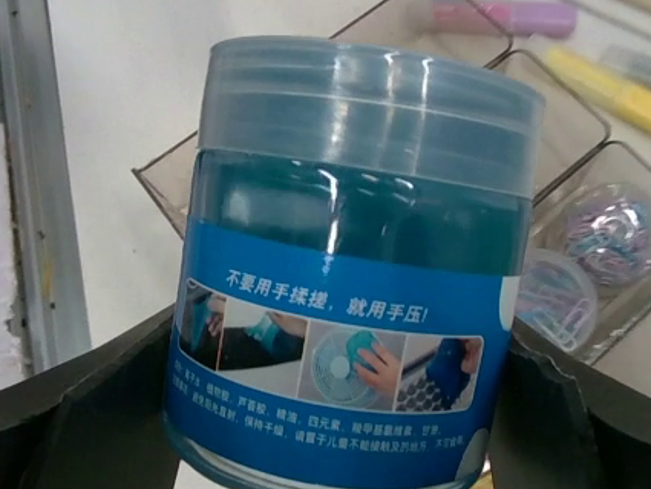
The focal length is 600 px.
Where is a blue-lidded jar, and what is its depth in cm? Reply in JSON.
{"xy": [356, 242], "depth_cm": 8.7}
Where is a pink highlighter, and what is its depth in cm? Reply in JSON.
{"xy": [523, 17], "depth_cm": 41.8}
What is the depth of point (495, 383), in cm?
10.7
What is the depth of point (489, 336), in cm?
10.0
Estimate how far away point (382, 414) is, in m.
0.09
